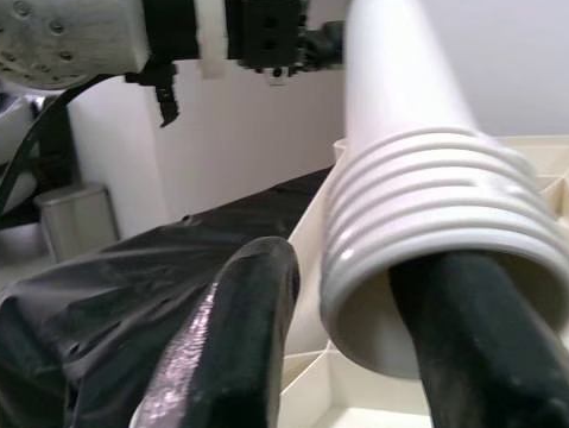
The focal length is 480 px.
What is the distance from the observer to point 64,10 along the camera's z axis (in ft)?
0.60

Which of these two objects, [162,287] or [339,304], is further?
[162,287]

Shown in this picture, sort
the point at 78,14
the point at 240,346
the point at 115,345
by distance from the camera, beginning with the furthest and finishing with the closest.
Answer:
1. the point at 115,345
2. the point at 78,14
3. the point at 240,346

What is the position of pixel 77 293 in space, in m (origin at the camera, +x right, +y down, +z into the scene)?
(-0.165, 0.063, 0.391)

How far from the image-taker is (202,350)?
0.206 ft

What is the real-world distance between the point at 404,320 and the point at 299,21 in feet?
0.55

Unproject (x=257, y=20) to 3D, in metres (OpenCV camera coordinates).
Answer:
(-0.011, -0.082, 0.203)

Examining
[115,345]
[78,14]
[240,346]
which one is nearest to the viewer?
[240,346]

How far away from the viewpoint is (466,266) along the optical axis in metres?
0.06

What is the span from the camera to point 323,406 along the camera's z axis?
201 mm

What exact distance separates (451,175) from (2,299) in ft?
1.41

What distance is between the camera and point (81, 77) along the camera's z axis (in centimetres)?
20.6

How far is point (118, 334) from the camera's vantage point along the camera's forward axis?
0.32 metres

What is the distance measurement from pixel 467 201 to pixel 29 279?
0.43 m

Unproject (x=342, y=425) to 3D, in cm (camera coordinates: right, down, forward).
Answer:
(2.4, 8.5, 19.4)

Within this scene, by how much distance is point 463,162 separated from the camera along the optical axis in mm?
74

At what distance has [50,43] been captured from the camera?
191mm

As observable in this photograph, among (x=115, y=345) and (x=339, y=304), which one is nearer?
(x=339, y=304)

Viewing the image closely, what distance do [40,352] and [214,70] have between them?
0.25 meters

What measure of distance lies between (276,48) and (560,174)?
1.286 feet

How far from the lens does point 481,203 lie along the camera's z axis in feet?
0.22

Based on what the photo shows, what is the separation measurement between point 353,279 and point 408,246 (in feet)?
0.04
